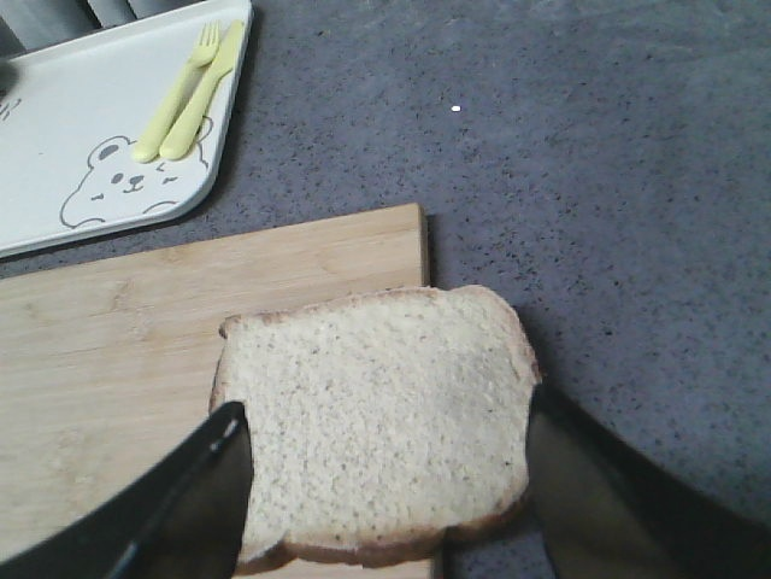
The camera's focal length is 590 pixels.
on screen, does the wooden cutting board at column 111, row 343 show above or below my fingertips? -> Above
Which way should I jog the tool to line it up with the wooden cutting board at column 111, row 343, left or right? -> Left
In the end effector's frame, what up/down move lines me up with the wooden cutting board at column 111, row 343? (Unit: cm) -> 7.3 centimetres down
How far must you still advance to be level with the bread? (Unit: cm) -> About 10.3 centimetres
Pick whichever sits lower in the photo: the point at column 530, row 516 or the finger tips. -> The point at column 530, row 516
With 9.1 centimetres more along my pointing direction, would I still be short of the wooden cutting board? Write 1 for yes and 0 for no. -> 1
